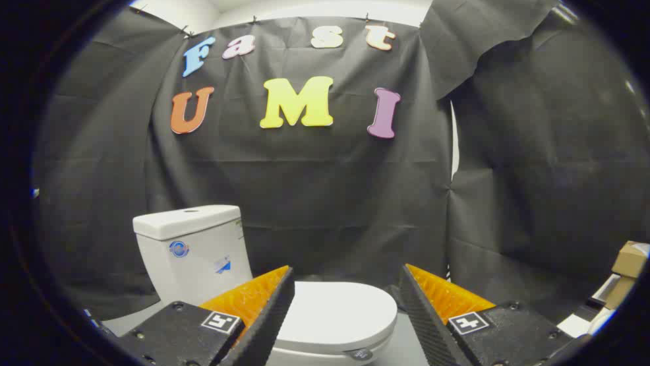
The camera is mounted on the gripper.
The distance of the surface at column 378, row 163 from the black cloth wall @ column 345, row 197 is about 28 centimeters.
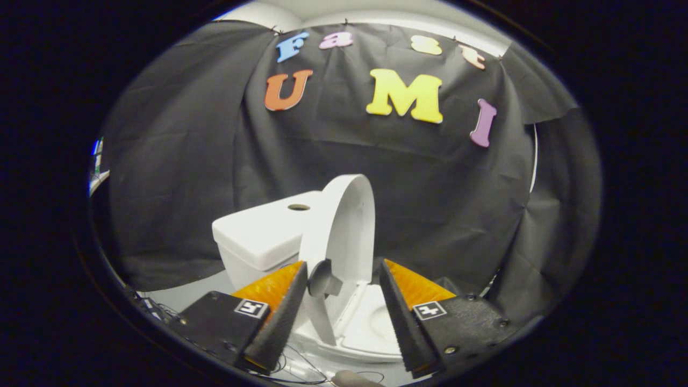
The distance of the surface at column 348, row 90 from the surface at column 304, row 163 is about 58 centimeters.
